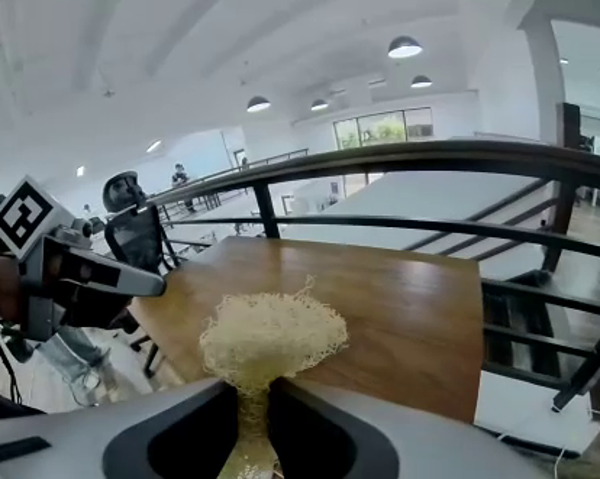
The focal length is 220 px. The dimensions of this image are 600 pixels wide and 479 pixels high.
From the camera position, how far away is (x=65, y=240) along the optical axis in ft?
0.468

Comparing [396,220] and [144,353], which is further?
[144,353]

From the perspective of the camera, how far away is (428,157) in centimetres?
56.0

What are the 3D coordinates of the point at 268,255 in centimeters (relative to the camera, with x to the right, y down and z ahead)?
(-11.0, 5.6, 77.1)

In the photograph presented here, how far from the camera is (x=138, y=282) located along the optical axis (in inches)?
7.07

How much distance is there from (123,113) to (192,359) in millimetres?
5364

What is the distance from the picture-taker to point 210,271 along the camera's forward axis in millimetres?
733

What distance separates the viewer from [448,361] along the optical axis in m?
0.298

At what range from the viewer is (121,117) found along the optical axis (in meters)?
3.364

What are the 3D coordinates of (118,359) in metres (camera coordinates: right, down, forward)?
(-1.482, 0.978, 1.229)

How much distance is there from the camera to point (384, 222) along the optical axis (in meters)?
0.735

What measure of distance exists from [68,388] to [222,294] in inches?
76.50

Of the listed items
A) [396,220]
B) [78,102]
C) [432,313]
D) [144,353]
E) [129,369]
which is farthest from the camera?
[78,102]

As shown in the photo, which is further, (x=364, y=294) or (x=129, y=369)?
(x=129, y=369)

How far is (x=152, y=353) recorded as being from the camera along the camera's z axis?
44.74 inches

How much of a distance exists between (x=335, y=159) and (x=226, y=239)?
2.042 feet

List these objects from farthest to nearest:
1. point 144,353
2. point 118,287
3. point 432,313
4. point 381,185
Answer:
point 381,185 > point 144,353 > point 432,313 > point 118,287

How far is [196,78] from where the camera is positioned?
3.962 meters

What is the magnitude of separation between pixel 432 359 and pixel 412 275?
24.5 centimetres

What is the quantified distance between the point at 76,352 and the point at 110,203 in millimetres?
1443

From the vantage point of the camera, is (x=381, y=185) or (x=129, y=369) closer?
(x=129, y=369)

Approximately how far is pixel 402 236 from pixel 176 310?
2147 mm

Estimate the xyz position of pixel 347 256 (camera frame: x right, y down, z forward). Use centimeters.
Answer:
(14.3, 5.0, 66.4)
